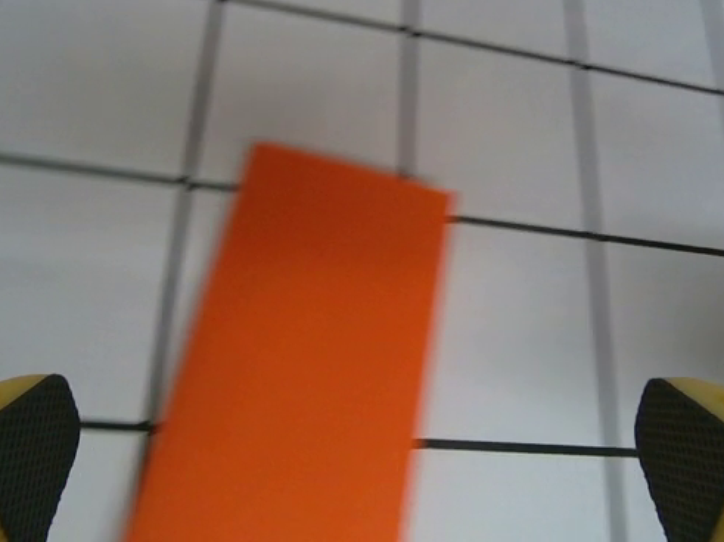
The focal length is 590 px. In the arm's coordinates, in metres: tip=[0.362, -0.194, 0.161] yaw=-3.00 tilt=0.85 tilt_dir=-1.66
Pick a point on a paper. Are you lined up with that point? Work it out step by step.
Paper: at (308, 351)
Going straight down, the gripper lands at: (256, 407)
Gap right in the image ≈ 0.019 m
Gap up in the image ≈ 0.022 m
Image right, in the arm's axes = (cos(yaw), sin(yaw)) = (cos(-3.00), sin(-3.00)) = (-0.990, -0.141)
Image up, in the arm's axes = (-sin(yaw), cos(yaw)) = (0.141, -0.990)
Move = gap right * image right + gap up * image up = 0.019 * (-0.990, -0.141) + 0.022 * (0.141, -0.990) = (-0.016, -0.024) m
Target = tip + move = (0.362, -0.194) + (-0.016, -0.024) = (0.346, -0.218) m
Distance to move = sqrt((-0.016)^2 + (-0.024)^2) = 0.029 m
Lined up (within 0.02 m)? 0.029 >= 0.02, so no
